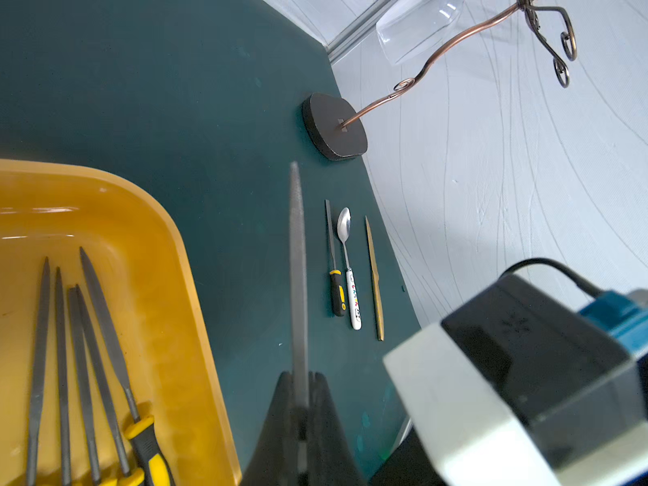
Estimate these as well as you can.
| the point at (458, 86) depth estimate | 547 mm |
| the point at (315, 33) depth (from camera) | 590 mm |
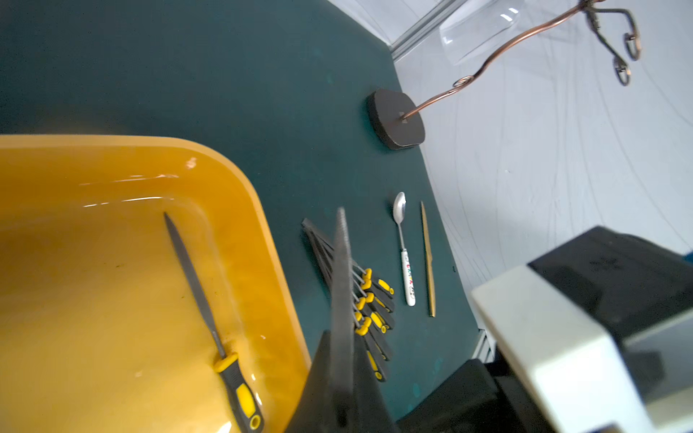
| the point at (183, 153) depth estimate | 154 mm |
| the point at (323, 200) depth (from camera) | 319 mm |
